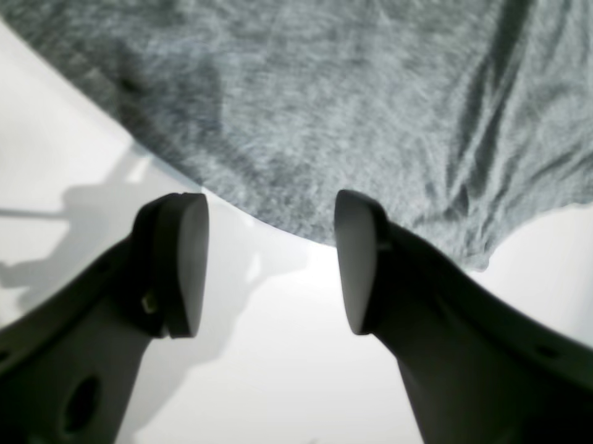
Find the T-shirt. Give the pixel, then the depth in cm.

(335, 111), 18.7 cm

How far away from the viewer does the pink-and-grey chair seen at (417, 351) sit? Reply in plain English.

This photo doesn't show any pink-and-grey chair.

